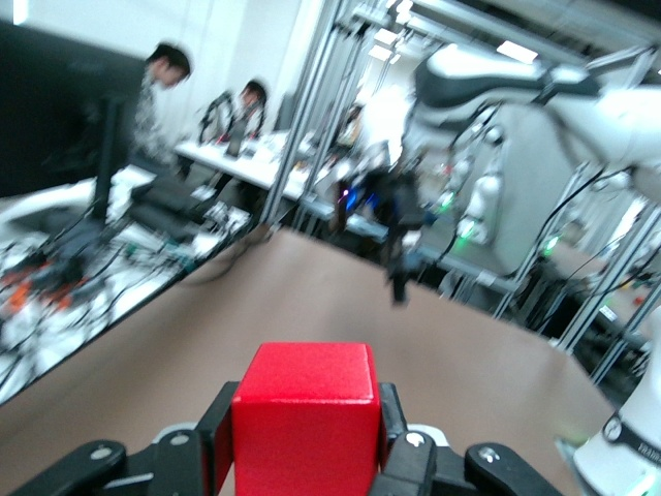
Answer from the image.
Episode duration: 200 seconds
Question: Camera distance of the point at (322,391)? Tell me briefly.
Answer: Depth: 13.5 centimetres.

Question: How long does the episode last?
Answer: The episode lasts 200 seconds.

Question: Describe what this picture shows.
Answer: A gripper holds a red block above a brown tabletop in a lab, with white robot arms, metal frames, a monitor and people in the blurred background.

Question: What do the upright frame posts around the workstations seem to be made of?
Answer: Metal, likely aluminium

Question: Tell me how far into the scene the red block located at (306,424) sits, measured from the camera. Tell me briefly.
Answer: 13.1 centimetres or so.

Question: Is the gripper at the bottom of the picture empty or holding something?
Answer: Holding something

